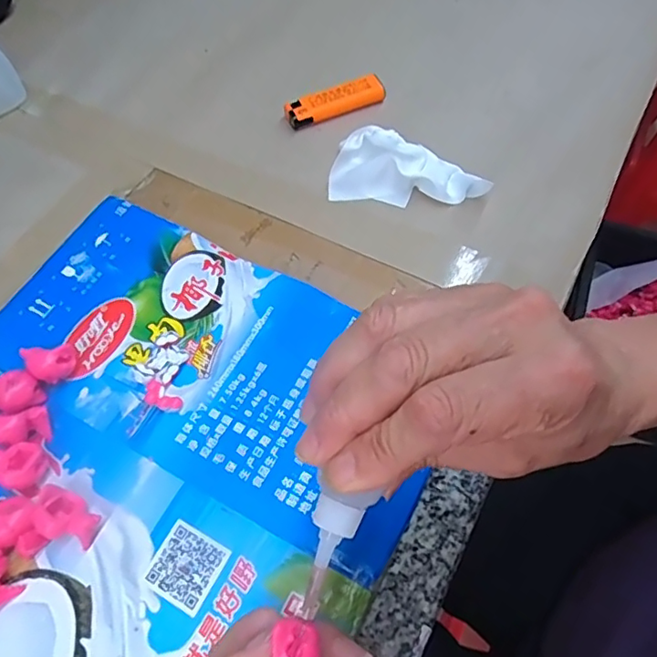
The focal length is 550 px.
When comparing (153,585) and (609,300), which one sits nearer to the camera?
(153,585)

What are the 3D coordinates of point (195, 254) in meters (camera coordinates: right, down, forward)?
(-0.092, -0.051, 0.379)

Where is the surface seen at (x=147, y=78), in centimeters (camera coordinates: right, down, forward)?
(-15.6, -21.5, 47.3)

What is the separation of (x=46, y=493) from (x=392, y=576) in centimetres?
18.8

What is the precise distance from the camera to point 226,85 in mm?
472

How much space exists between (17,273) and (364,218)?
0.247 metres

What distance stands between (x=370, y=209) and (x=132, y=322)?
184 mm

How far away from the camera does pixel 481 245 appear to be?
380 mm

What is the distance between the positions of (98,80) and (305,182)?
0.216 meters

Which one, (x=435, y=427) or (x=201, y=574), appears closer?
(x=435, y=427)

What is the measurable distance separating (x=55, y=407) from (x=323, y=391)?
0.211 m

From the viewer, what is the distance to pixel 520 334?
0.580 ft

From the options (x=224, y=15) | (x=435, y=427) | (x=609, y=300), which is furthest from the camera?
(x=609, y=300)

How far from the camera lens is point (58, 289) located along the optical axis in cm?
37.1

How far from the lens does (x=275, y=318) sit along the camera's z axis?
0.357 m

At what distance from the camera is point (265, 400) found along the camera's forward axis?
330 millimetres

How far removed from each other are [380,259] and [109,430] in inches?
8.03

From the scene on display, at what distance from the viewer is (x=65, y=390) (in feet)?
1.102

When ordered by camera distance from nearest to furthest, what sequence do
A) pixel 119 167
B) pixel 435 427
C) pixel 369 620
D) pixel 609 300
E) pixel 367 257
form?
pixel 435 427
pixel 369 620
pixel 367 257
pixel 119 167
pixel 609 300

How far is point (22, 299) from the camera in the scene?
368 millimetres

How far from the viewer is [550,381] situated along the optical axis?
16.6 cm

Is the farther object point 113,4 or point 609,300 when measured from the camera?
point 609,300

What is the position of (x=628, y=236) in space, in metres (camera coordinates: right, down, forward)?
(0.584, -0.179, 1.071)
